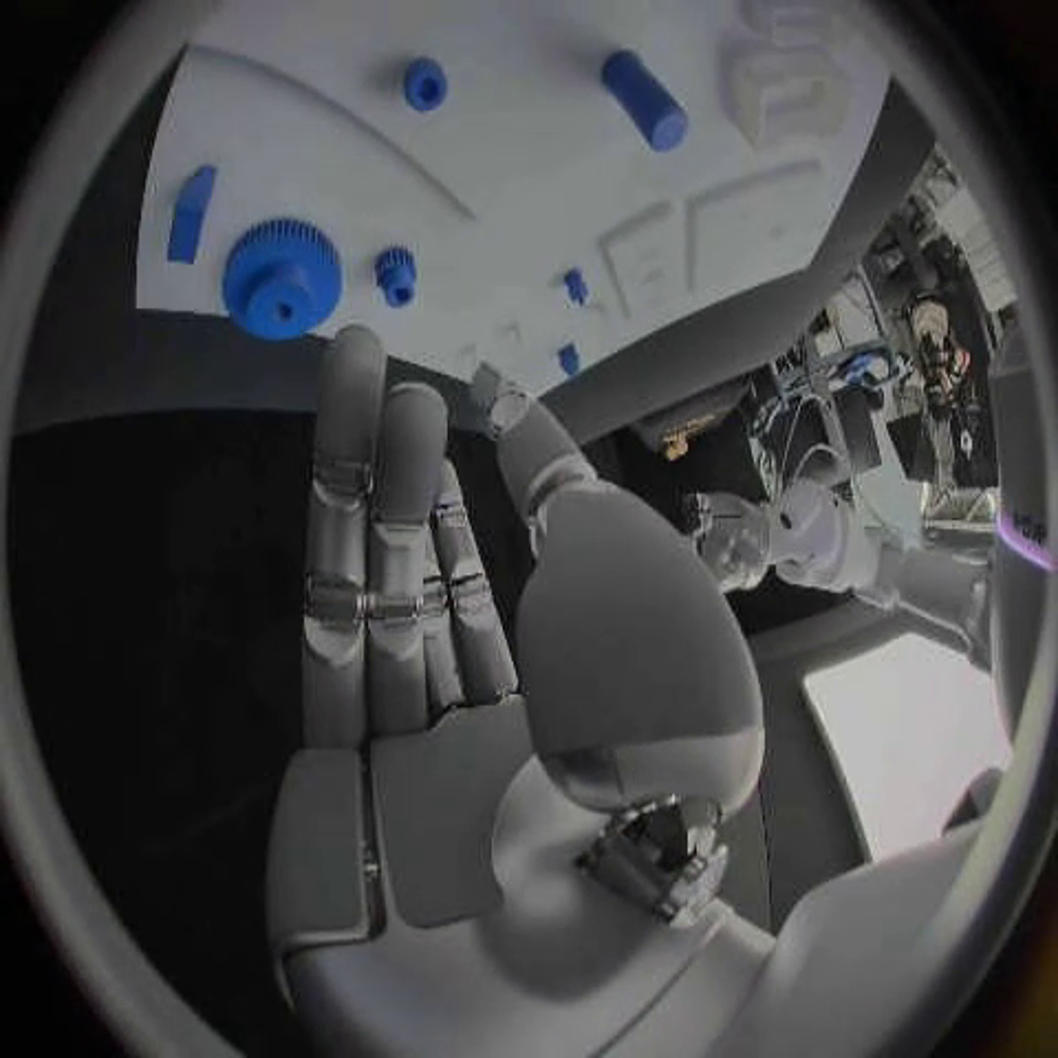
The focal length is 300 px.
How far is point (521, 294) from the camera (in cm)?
18.7
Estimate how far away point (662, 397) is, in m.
0.562
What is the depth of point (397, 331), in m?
0.178
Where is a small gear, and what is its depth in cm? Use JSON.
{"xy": [397, 276], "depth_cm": 11.9}
